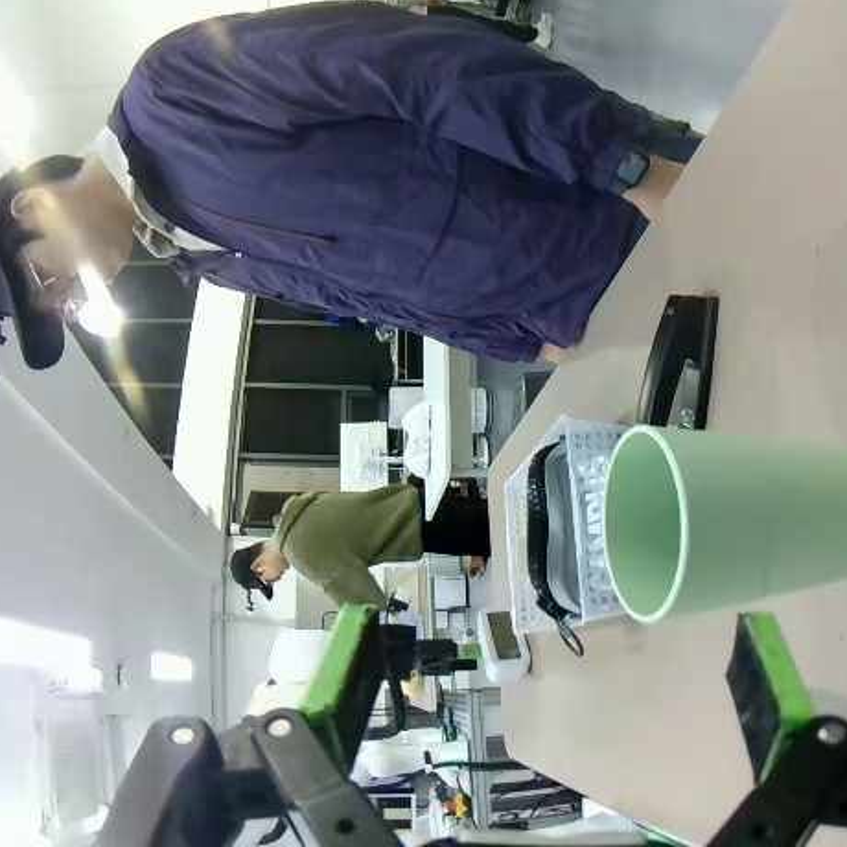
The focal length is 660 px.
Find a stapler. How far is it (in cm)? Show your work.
Location: (682, 358)
Edge pixels: (648, 357), (712, 364)
Span in pixels = sqrt((712 - 648)^2 + (364 - 357)^2) = 64 px
Physical span ≈ 5.3 cm
Depth = focal length * physical span / span in pixels = 660 * 5.3 / 64 = 54.7 cm
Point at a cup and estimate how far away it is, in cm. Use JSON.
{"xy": [765, 525], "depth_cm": 25.7}
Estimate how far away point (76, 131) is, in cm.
340.0
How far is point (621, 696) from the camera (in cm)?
68.6
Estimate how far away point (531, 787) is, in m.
2.616
